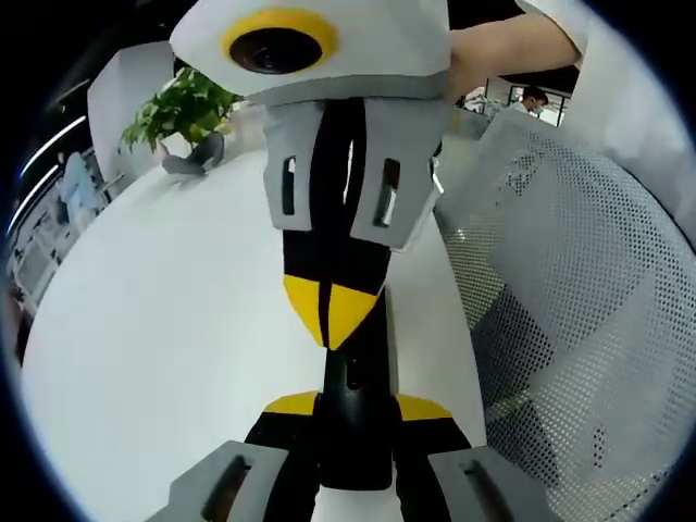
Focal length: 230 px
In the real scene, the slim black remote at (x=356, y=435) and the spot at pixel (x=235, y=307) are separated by 13.9 centimeters, point to point.
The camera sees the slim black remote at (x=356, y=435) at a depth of 9.5 centimeters.
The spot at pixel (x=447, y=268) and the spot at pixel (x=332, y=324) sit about 13.0 centimeters from each other.
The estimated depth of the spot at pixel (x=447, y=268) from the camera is 20.1 centimeters.
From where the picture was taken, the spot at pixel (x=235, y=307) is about 17.2 centimeters away.
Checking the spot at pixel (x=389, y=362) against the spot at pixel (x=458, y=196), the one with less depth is the spot at pixel (x=389, y=362).
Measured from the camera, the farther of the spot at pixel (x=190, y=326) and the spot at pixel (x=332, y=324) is the spot at pixel (x=190, y=326).
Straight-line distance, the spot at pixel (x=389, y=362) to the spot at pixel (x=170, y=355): 17.9 centimeters.
